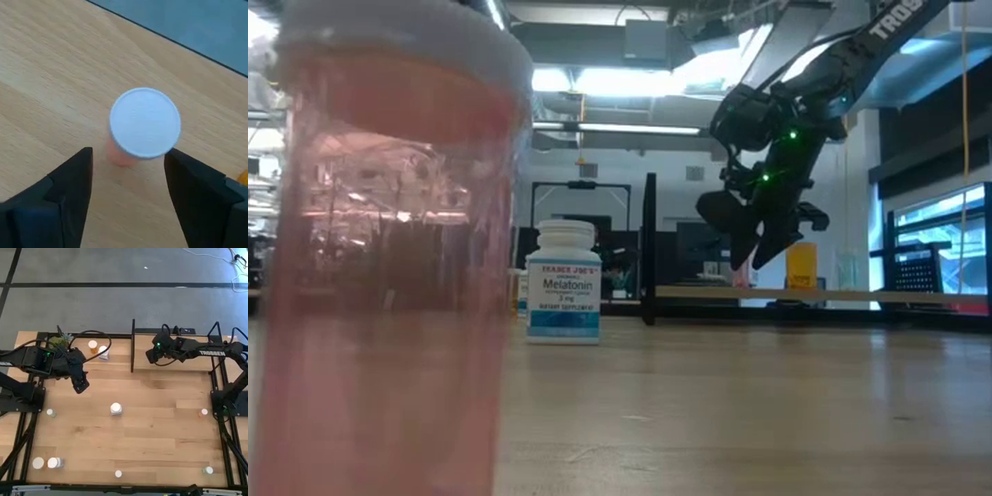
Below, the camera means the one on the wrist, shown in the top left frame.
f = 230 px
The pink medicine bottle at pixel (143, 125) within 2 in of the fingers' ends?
Yes.

